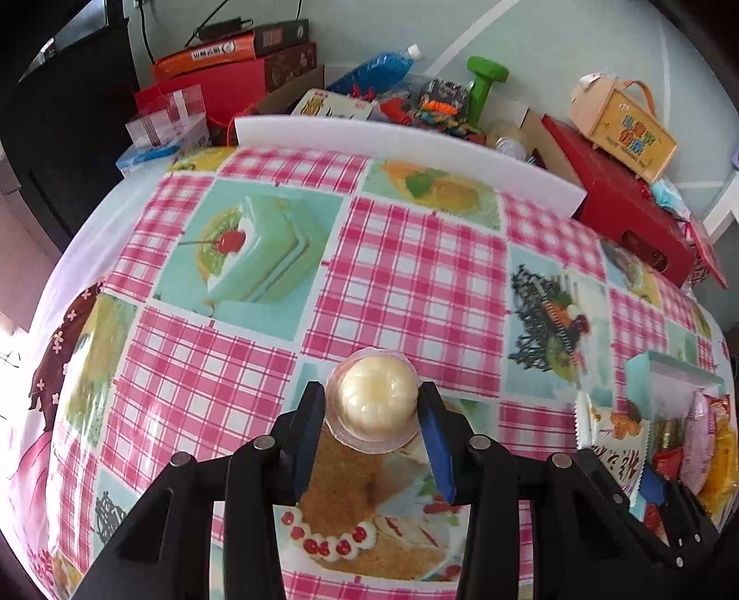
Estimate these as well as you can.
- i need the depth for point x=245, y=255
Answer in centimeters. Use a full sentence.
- In camera coordinates, point x=245, y=255 has a depth of 17.9 centimeters.
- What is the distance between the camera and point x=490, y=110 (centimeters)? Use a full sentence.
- Point x=490, y=110 lies at roughly 39.4 centimeters from the camera.
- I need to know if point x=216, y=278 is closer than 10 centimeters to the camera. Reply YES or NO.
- NO
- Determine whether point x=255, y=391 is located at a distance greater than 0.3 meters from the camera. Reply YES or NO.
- NO
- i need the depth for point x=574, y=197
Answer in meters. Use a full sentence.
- From the lens, point x=574, y=197 is about 0.233 meters away.
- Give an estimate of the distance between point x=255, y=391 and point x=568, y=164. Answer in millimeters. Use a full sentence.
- As the crow flies, point x=255, y=391 to point x=568, y=164 is 421 millimeters.
